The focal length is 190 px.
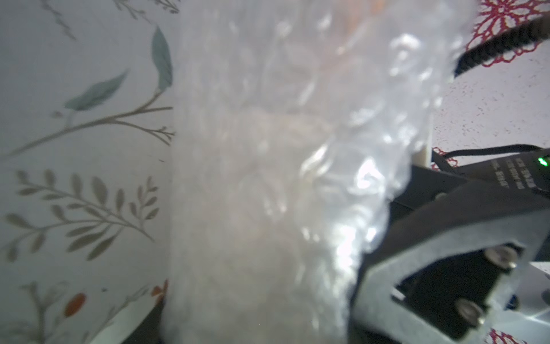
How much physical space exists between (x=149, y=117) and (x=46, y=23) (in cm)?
4.0

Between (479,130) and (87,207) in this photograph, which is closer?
(87,207)

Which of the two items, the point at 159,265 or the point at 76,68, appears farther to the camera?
the point at 159,265

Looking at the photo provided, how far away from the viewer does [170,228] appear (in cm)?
9.9

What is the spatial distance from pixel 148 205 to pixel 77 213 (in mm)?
25

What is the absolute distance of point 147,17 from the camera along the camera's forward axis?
87mm

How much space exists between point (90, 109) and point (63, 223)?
0.132ft

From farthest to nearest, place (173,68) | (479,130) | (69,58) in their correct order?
(479,130)
(173,68)
(69,58)

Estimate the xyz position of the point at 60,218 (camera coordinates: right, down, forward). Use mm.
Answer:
(-72, 16, 69)

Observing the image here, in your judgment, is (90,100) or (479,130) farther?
(479,130)

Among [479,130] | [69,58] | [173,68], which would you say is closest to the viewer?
[69,58]

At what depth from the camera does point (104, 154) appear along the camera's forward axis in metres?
0.078

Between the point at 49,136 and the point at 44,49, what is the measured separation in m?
0.027

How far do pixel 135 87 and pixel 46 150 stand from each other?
39mm

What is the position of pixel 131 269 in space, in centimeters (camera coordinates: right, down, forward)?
(-5.9, 4.2, 8.6)

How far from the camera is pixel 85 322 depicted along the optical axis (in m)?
0.075

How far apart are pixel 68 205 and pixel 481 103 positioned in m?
0.687

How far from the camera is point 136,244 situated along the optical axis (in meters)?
0.088

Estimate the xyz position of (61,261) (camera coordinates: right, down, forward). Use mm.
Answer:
(-72, 31, 69)

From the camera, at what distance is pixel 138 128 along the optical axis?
8.7 cm

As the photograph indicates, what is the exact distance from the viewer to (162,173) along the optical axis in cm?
9.6

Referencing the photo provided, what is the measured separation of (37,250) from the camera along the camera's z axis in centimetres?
6.5

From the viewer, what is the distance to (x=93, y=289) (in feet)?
0.251
